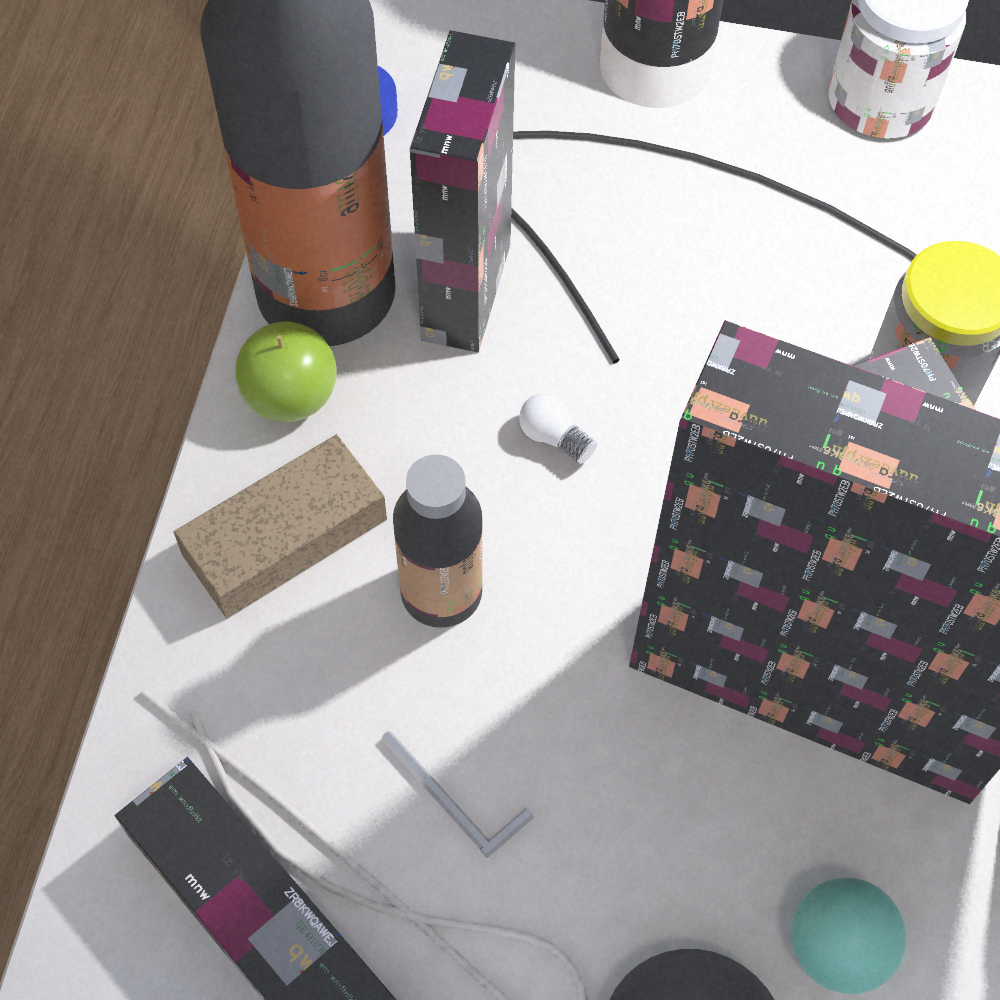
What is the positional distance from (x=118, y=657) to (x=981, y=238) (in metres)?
0.599

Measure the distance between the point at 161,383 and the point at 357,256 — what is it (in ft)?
3.191

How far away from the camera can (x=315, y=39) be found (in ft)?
2.676

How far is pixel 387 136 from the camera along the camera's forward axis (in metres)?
1.109

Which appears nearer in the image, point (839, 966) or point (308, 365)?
point (839, 966)

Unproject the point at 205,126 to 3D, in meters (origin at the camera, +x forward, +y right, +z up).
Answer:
(2.061, -0.363, 0.461)

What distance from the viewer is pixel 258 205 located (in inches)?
36.18

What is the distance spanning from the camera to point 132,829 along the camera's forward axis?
851mm

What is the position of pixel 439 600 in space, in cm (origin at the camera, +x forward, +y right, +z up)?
(91.2, -3.3, -5.5)

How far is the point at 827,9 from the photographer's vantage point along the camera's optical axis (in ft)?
4.861

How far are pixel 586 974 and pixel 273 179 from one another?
0.447 m

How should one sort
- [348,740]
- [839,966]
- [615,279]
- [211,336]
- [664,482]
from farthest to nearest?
[211,336] > [615,279] > [664,482] > [348,740] > [839,966]

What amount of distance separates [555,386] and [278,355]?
17.2 cm

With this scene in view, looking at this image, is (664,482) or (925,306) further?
(664,482)

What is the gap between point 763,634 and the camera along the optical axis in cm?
82.9

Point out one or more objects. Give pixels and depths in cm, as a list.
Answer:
- bulb (555, 426): 97.9 cm
- box (463, 188): 89.0 cm

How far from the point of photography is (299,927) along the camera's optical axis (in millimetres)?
829

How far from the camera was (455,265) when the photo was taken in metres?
0.954
